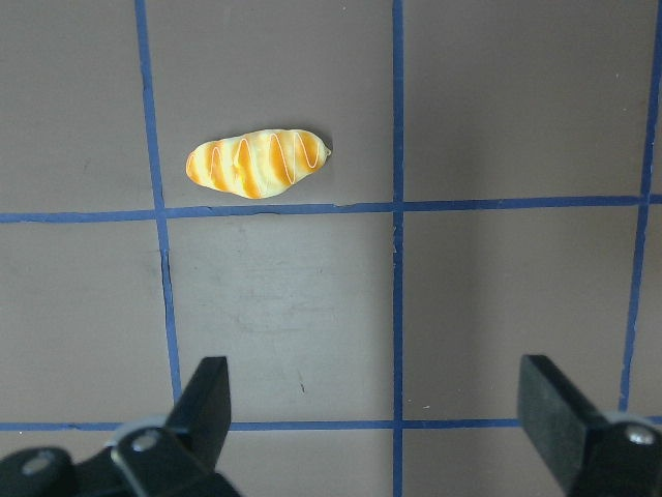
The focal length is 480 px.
The surface at (233, 378) lies at roughly 52.5 centimeters from the camera.
From the lens, the surface at (404, 278) is about 49.5 centimeters away.
Measured point to point, the surface at (152, 292) and the surface at (38, 437) are 22.7 centimeters apart.
The vector from the surface at (404, 278) to the surface at (599, 118) has a length of 23.9 centimeters.
The actual distance between the surface at (610, 134) and the surface at (233, 378) is close to 45.4 centimeters.
The estimated depth of the surface at (152, 292) from the camera is 50.7 centimeters.
The scene depth at the surface at (610, 134) is 45.9 centimeters.
